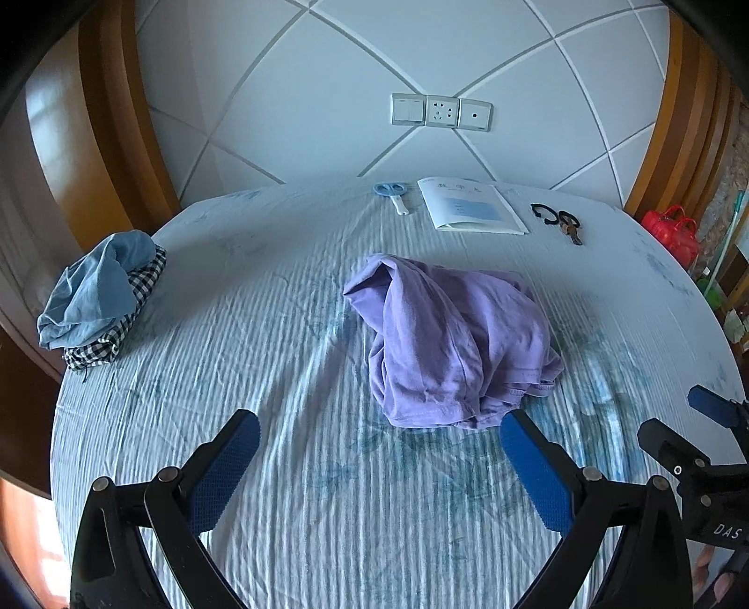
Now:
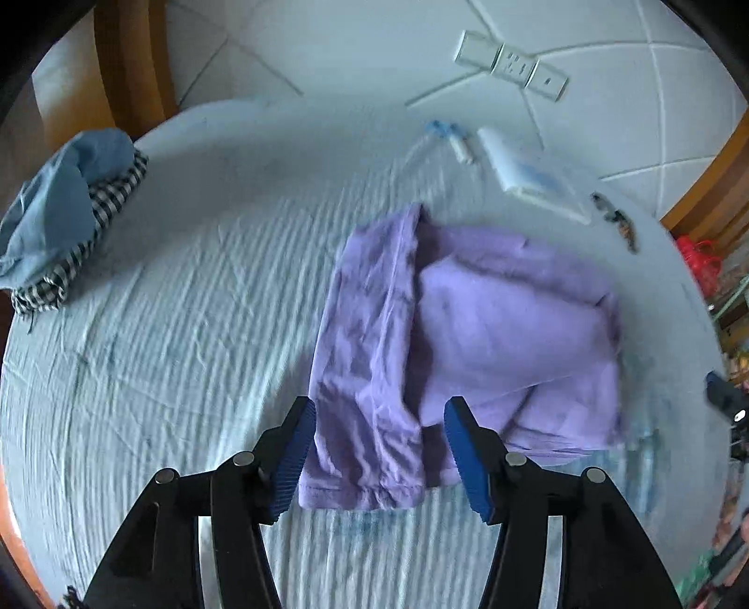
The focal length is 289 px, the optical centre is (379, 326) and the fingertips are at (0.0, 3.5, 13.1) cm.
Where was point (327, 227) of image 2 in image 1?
[297, 288]
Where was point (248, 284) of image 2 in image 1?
[248, 333]
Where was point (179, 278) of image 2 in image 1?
[203, 334]
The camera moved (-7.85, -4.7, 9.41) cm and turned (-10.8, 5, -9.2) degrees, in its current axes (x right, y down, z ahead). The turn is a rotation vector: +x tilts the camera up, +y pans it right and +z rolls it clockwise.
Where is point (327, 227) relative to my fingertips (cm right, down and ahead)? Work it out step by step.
Same point in image 1: (297, 288)
Lens distortion: small
With the camera's turn undone = (297, 288) rotated by (10.8, -5, 9.2) degrees = (277, 213)
Parallax in x = 277 - 327 = -50 px
Pixels from centre = 277 - 379 = -102 px
Depth = (focal length * move right - pixels from centre * move ahead) / parallax = (289 * (-7.85) - (-102) * 9.41) / (-50) = (-2268.65 - (-959.82)) / (-50) = -1308.83 / (-50) = 26.2 cm
Right of the camera ≈ -5.0 cm
Down from the camera ≈ -9.5 cm
Offset = (right, down, depth) - fingertips = (-5.0, -9.5, 26.2) - (0.0, 3.5, 13.1) = (-5.0, -13.0, 13.1) cm
Between the fingers? no
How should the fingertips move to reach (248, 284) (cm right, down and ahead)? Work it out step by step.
Same point in image 1: (248, 333)
Lens distortion: too large to triangulate
Depth by eye ≈ 21.8 cm
Right of the camera ≈ -10.8 cm
Down from the camera ≈ -3.4 cm
Offset = (right, down, depth) - fingertips = (-10.8, -3.4, 21.8) - (0.0, 3.5, 13.1) = (-10.8, -6.9, 8.7) cm
Between the fingers? no
